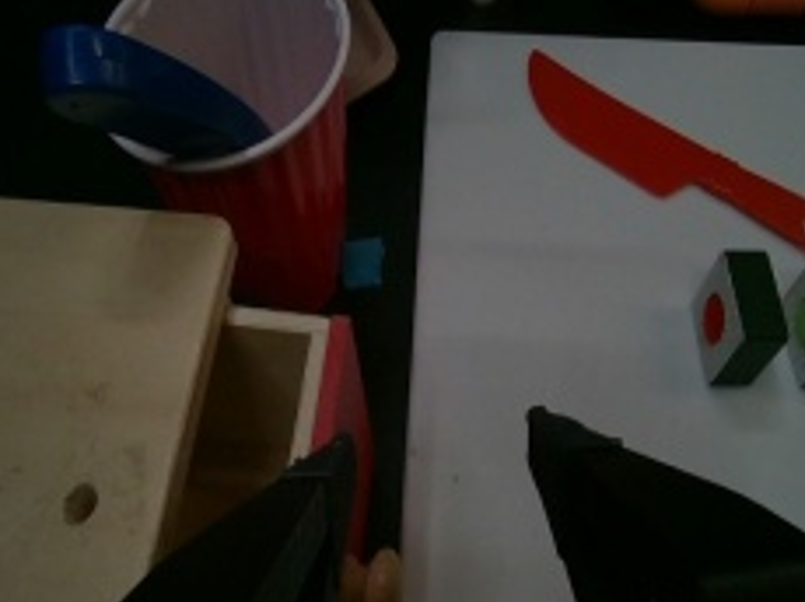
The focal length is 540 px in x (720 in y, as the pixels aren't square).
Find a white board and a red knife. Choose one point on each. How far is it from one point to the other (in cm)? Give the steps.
White board: pixel (561, 327), depth ≈ 24.9 cm
Red knife: pixel (649, 145), depth ≈ 28.4 cm
Gap across the image ≈ 9.2 cm
Depth gap = 28.4 - 24.9 = 3.5 cm
Straight-line distance = √(gap across the image² + depth gap²) = √(9.2² + 3.5²) = 9.8 cm
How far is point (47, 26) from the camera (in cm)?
33.7
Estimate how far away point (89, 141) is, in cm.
30.1
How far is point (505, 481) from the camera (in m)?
0.22
